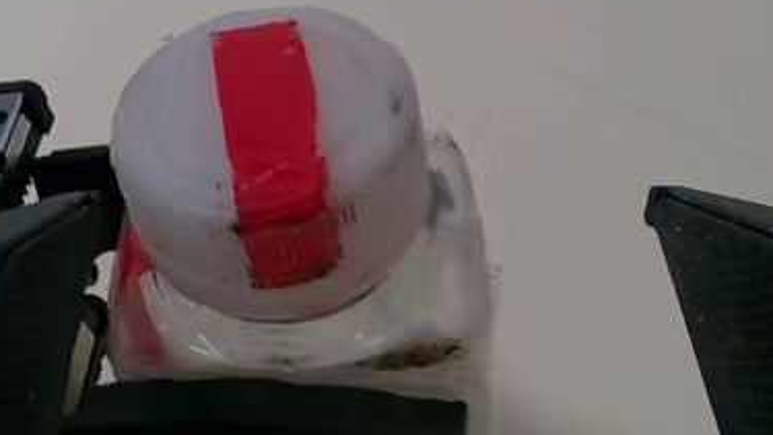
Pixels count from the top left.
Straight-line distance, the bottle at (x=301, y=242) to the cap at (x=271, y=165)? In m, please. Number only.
0.009
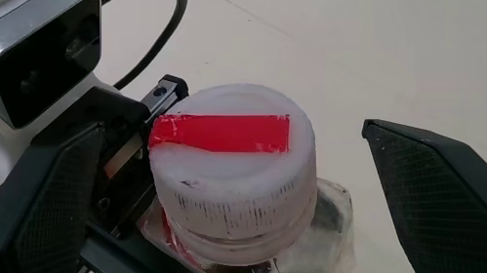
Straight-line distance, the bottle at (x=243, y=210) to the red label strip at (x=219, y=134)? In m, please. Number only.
0.021
